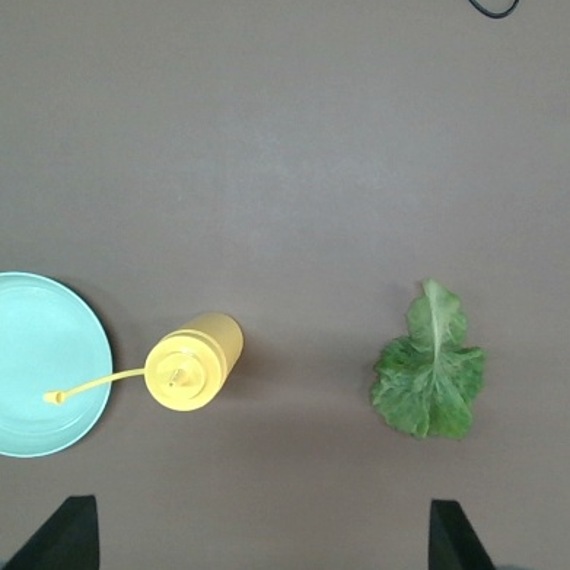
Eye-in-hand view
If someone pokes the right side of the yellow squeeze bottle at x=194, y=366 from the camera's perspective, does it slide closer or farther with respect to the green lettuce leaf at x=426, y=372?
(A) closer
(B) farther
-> B
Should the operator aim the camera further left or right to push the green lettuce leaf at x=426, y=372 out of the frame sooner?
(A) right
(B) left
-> B
